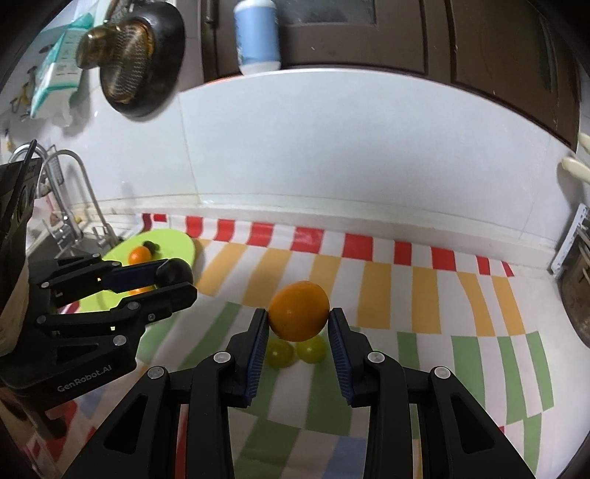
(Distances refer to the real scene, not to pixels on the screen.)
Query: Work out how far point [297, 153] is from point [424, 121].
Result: 0.177 metres
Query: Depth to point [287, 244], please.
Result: 0.337 metres
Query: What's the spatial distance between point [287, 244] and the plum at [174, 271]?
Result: 0.209 metres
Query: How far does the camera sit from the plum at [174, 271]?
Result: 0.142 metres
